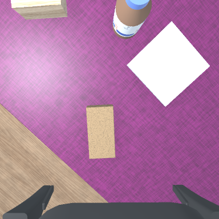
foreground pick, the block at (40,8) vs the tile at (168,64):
the block
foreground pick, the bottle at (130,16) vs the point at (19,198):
the bottle at (130,16)
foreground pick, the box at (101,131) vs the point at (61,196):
the box at (101,131)
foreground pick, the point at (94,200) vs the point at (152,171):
the point at (152,171)
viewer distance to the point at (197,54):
31.7 centimetres
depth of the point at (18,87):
31.8 centimetres
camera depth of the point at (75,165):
34.7 centimetres
